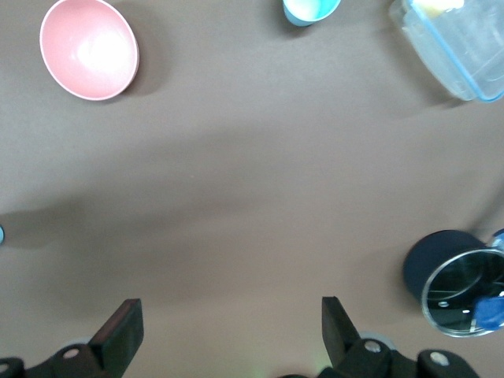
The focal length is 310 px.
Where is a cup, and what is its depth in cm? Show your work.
Location: (302, 12)
Edges: (285, 13), (331, 13)
Size in pixels = 331 - 285 = 46 px
Actual size: about 6.3 cm
Depth = focal length * actual size / size in pixels = 310 * 6.3 / 46 = 42.5 cm
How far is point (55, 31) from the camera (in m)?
0.44
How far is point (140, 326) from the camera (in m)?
0.15
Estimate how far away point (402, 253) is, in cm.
57.8
